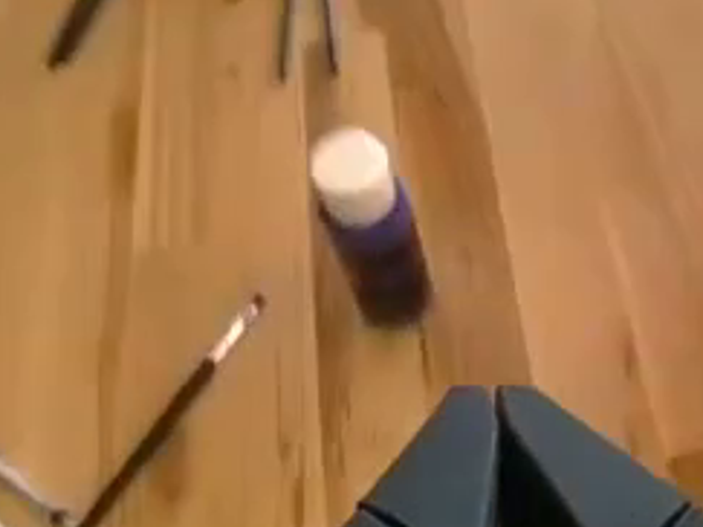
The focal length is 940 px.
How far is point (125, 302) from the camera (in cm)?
43.0
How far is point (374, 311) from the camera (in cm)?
39.1
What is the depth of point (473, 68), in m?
0.47
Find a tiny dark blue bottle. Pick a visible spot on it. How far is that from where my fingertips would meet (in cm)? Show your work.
Where the fingertips would meet: at (509, 419), depth ≈ 10.9 cm
Tiny dark blue bottle: at (363, 204), depth ≈ 32.8 cm
Forward = object depth - fingertip depth = 32.8 - 10.9 = 21.9 cm
Right of the fingertips ≈ -3.0 cm
Down from the fingertips ≈ -3.8 cm
Straight-line distance = √(forward² + right² + down²) = √(21.9² + (-3.0)² + (-3.8)²) = 22.4 cm
